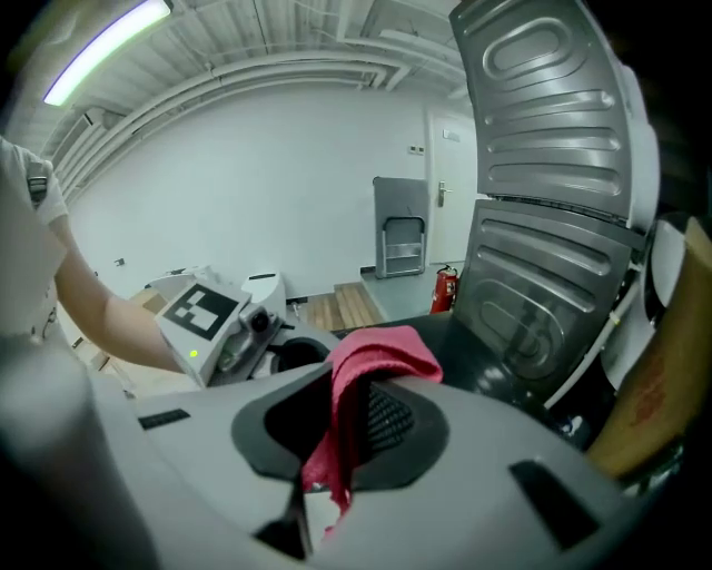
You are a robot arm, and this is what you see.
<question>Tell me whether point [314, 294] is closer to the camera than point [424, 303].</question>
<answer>no</answer>
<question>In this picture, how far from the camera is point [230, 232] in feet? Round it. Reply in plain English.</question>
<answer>Depth: 5 feet.</answer>
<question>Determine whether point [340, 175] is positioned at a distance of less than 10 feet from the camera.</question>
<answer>yes</answer>
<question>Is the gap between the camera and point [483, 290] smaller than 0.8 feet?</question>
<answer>no</answer>
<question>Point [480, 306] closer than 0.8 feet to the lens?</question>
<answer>no</answer>
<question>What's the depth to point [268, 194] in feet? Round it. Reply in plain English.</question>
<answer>It's about 5 feet away.</answer>
